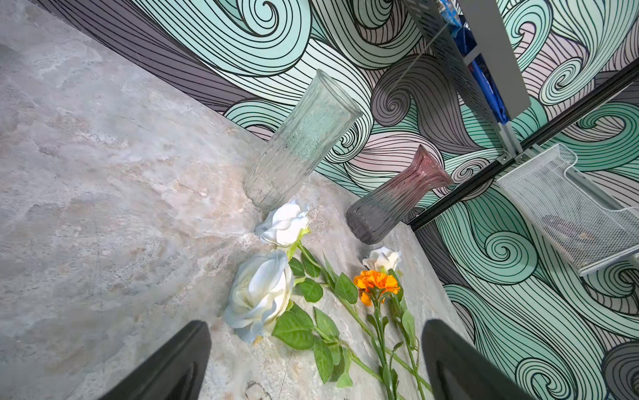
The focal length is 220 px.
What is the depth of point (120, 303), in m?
0.184
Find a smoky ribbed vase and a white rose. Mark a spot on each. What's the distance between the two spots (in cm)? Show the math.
Smoky ribbed vase: pixel (327, 111), depth ≈ 27.9 cm
White rose: pixel (263, 282), depth ≈ 22.0 cm
Difference in the image plane ≈ 19.1 cm
Depth difference = 27.9 − 22.0 = 5.9 cm
Total distance = √(difference in the image plane² + depth difference²) = √(19.1² + 5.9²) = 20.0 cm
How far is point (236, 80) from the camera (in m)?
0.442
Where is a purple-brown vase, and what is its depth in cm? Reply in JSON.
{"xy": [378, 211], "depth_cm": 49.1}
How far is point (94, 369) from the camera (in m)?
0.155
